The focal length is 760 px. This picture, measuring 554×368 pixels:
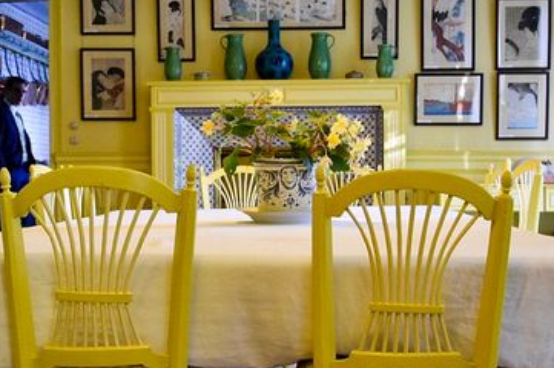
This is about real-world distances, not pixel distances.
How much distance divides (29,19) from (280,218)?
8.11 metres

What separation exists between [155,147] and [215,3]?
1.20m

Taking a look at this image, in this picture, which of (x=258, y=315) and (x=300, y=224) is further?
(x=300, y=224)

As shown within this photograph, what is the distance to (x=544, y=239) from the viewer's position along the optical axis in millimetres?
2150

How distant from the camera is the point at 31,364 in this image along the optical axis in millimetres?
1670

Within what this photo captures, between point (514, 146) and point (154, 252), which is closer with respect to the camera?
point (154, 252)

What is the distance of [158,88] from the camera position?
5542 millimetres

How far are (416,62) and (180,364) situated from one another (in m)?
4.51

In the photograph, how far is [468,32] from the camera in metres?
5.75

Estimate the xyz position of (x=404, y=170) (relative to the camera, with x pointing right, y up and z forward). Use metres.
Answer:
(0.27, 0.03, 1.59)

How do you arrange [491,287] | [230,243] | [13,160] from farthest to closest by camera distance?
[13,160]
[230,243]
[491,287]

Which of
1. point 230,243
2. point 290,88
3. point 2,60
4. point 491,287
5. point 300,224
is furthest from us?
point 2,60

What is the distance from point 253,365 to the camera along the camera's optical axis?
175 centimetres

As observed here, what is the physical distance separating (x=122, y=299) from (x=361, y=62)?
442 centimetres

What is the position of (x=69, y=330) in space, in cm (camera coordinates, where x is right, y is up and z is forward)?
(-46, -33, 168)

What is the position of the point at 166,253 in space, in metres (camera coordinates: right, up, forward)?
(-0.26, -0.16, 1.77)

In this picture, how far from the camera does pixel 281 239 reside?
6.77ft

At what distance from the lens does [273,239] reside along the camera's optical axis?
206 centimetres

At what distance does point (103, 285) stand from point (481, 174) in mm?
4521

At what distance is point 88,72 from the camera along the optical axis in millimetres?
5831

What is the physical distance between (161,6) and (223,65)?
645 millimetres

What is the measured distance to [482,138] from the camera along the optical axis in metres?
5.77

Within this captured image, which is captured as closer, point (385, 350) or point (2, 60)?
point (385, 350)
